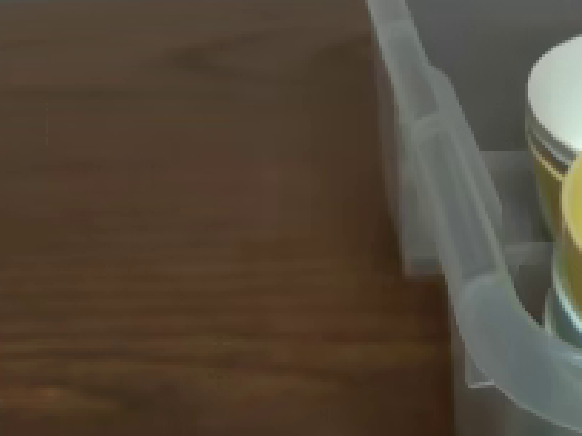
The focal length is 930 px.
> is the spot at pixel x=514, y=66 closer than 770 millimetres to the camera
Write 1 for yes and 0 for no.
1
> Can you tell how far the spot at pixel x=218, y=180 is from the camera?
434 millimetres
> please estimate depth for the spot at pixel x=386, y=249
387 millimetres
